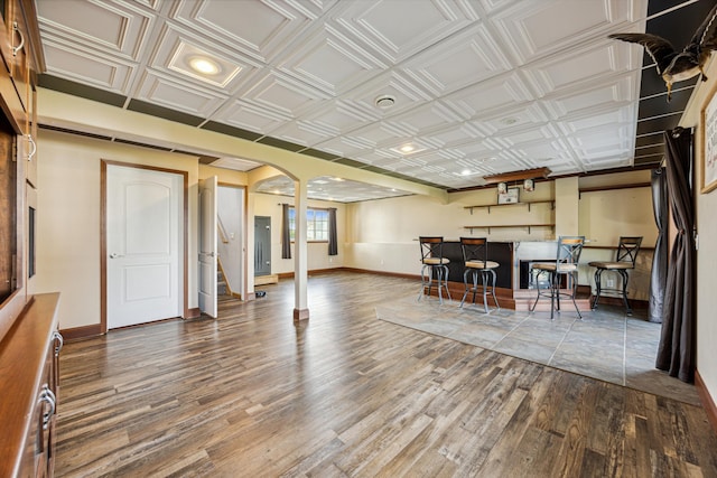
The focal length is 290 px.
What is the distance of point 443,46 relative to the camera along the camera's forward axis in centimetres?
193

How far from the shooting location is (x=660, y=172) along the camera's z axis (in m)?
4.17

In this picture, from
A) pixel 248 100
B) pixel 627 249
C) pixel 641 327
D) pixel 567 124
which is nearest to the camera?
pixel 248 100

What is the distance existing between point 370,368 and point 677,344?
2666mm

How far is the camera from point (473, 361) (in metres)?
2.90

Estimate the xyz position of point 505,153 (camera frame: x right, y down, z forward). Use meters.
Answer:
(2.20, -1.27, 4.41)

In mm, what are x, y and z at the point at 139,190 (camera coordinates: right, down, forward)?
(-2977, -655, 4008)

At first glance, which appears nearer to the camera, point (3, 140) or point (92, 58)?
point (3, 140)

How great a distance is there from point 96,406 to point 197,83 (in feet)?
8.34

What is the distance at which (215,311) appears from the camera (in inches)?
172

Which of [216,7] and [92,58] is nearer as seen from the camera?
[216,7]

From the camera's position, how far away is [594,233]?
557 centimetres

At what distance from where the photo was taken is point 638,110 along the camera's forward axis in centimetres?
287

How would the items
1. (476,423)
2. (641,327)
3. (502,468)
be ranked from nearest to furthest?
(502,468)
(476,423)
(641,327)

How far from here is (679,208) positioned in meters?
2.52

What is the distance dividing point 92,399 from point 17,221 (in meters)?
1.63

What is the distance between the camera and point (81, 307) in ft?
11.6

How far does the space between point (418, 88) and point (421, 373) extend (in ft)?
8.12

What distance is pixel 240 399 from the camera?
223 cm

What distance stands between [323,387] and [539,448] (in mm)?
1496

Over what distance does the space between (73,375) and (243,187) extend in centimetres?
373

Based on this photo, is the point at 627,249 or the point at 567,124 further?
the point at 627,249

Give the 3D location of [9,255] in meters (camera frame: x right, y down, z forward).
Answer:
(-1.53, 0.07, 1.30)
